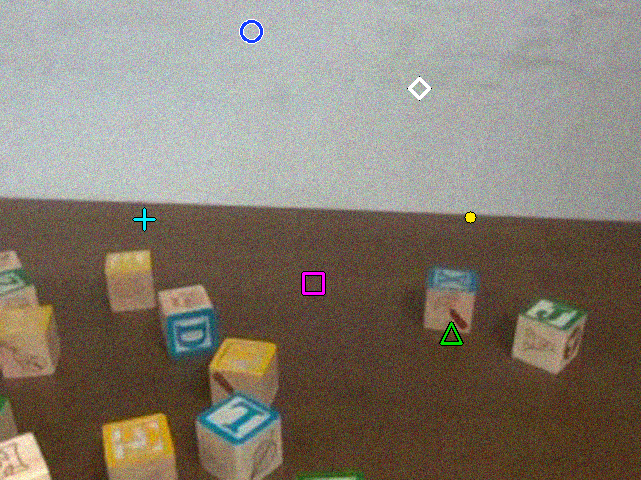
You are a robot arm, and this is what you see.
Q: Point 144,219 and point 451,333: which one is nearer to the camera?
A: Should be point 451,333.
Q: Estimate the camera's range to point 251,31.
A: 58.3 centimetres or so.
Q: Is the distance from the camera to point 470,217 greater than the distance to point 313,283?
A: Yes
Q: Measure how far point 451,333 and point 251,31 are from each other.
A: The distance is about 30.0 centimetres.
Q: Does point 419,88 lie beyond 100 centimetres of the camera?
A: No
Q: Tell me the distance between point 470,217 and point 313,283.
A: Straight line: 18.5 centimetres.
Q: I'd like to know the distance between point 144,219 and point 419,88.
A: About 26.5 centimetres apart.
